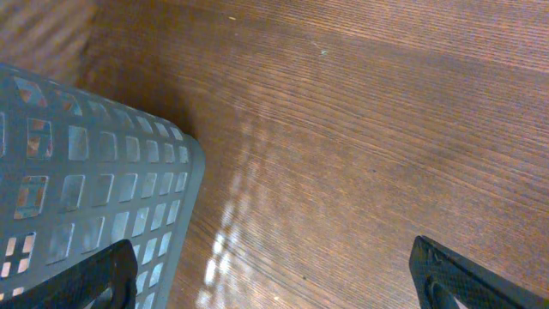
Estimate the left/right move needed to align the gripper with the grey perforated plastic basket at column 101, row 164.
12.3 cm left to line up with the grey perforated plastic basket at column 101, row 164.
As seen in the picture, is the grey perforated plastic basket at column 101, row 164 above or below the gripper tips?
The grey perforated plastic basket at column 101, row 164 appears above the gripper tips in the picture.
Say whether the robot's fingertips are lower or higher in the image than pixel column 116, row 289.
In the image, the robot's fingertips appear higher than pixel column 116, row 289.
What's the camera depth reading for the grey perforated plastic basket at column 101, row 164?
19.7 cm.
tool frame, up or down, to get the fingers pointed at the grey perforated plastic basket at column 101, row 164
To aim directly at the grey perforated plastic basket at column 101, row 164, the end effector must shift, in its own frame, down.
